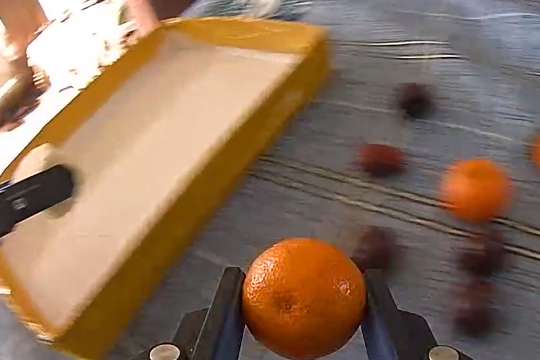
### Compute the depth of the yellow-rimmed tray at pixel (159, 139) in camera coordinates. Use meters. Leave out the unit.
0.341

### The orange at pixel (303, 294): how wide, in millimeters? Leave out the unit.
34

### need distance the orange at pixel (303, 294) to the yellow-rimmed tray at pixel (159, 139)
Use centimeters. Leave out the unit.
28.2

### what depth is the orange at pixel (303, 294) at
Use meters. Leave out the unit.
0.096

